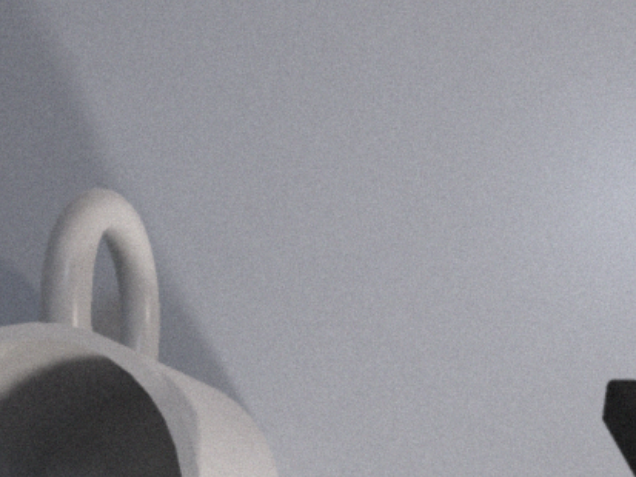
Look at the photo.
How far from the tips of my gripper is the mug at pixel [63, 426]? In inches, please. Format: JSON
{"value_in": 4.6}
